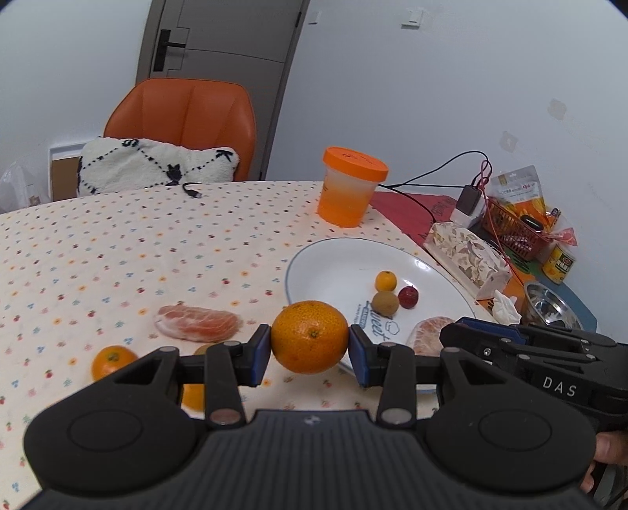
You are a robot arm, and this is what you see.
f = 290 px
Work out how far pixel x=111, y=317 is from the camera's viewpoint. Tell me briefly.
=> Somewhere near 211 millimeters.
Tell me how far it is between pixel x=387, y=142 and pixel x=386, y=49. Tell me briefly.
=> approx 426 millimeters
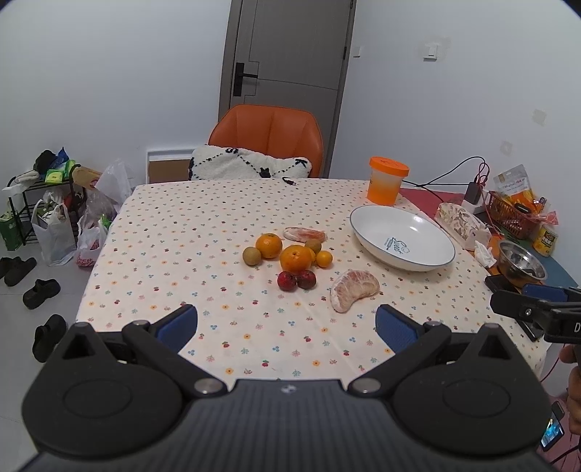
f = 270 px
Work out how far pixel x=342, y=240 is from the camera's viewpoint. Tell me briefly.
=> Somewhere near 477 millimeters.
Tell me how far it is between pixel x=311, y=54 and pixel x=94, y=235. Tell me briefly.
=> approx 1867 millimeters
